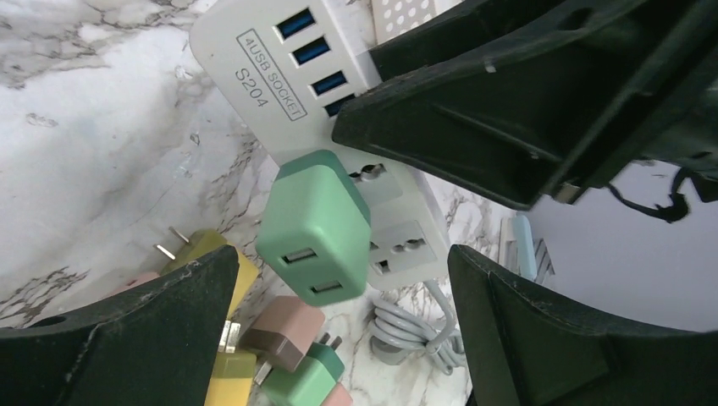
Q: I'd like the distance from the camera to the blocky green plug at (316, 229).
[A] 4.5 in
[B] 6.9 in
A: A
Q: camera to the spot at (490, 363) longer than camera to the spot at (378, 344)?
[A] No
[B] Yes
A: A
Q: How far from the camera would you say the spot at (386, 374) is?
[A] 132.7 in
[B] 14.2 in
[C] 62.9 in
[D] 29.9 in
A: B
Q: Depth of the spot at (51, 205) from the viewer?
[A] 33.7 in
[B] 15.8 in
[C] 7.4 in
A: C
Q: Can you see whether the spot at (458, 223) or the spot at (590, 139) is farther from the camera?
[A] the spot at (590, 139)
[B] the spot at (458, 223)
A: B
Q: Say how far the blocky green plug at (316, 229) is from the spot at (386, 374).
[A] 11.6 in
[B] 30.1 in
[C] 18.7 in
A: A
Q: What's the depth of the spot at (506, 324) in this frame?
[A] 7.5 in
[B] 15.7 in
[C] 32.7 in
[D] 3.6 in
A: D
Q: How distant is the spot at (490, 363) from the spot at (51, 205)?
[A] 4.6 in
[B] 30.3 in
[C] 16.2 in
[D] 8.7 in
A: D
